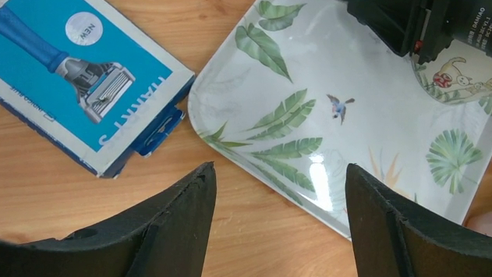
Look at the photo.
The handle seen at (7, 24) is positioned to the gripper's left.
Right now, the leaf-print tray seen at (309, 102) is 203 mm from the gripper tips.
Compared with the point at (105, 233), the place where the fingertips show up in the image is higher.
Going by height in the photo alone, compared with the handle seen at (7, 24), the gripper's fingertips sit lower.
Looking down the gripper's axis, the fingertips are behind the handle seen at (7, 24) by 149 mm.
